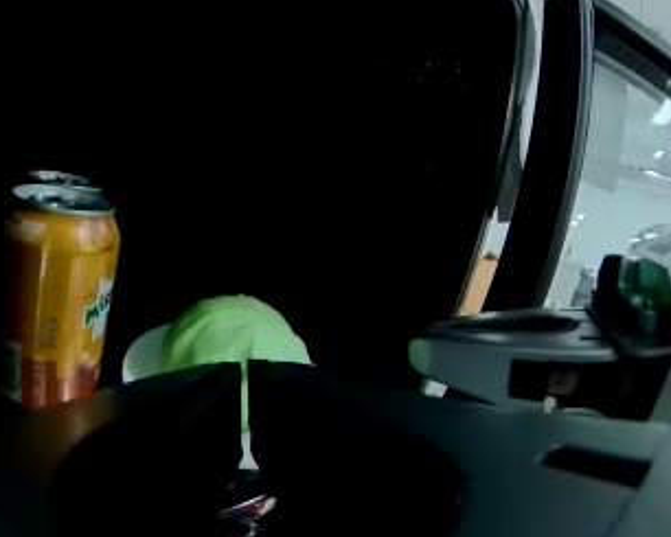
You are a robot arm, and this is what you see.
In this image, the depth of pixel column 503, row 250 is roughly 260 millimeters.
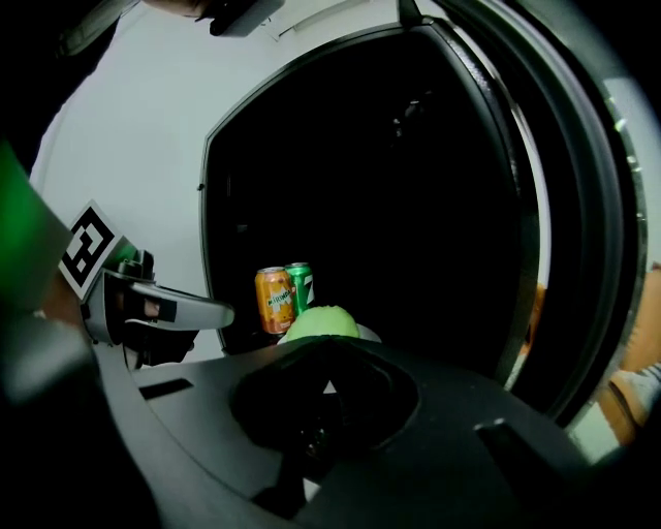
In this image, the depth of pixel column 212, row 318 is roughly 141 millimeters.
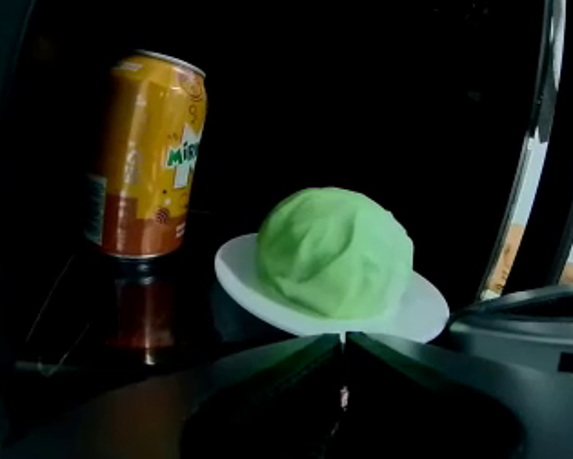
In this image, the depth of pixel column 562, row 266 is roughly 161 millimeters.
